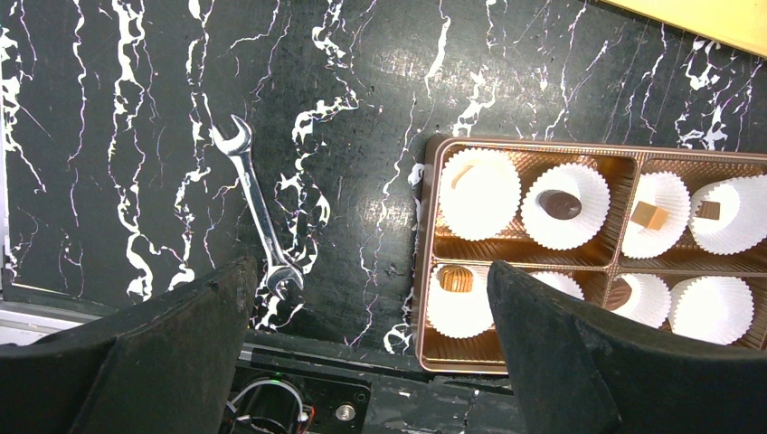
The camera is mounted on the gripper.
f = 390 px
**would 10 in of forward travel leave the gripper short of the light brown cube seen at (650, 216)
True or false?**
False

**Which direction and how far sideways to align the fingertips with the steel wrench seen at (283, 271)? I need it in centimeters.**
Left 8.6 cm

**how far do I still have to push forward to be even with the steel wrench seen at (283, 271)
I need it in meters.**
0.120 m

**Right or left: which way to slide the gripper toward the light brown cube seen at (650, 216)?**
Right

